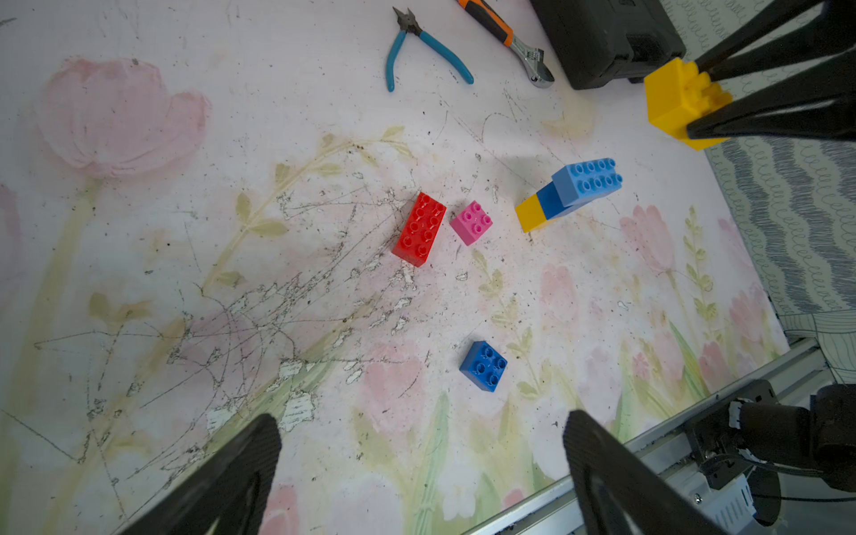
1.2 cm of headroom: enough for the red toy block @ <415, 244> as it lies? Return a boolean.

False

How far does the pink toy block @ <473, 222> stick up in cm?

2.3 cm.

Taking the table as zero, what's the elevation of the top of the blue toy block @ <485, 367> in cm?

2.4 cm.

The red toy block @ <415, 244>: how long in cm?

6.6 cm.

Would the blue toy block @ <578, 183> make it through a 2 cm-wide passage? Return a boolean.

False

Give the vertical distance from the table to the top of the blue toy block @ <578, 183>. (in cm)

10.1 cm.

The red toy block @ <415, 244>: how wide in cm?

3.1 cm.

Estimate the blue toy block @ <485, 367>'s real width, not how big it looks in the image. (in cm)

3.6 cm.

